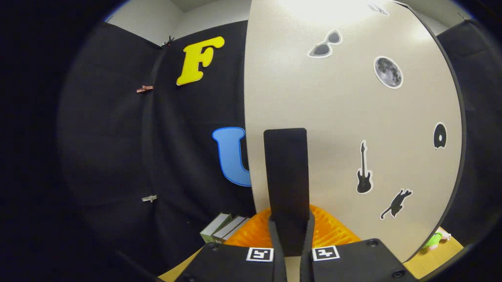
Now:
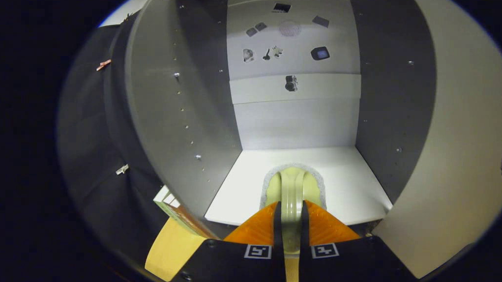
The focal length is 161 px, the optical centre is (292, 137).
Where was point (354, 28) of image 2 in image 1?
hidden
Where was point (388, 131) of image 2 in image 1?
hidden
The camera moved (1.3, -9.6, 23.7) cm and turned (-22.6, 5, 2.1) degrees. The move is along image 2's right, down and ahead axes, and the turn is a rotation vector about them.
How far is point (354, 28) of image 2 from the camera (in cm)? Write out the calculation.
In image 1: hidden, so can't triangulate
Depth by eye ≈ 31.1 cm
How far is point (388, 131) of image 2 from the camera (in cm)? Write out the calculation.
In image 1: hidden, so can't triangulate
Depth by eye ≈ 28.2 cm
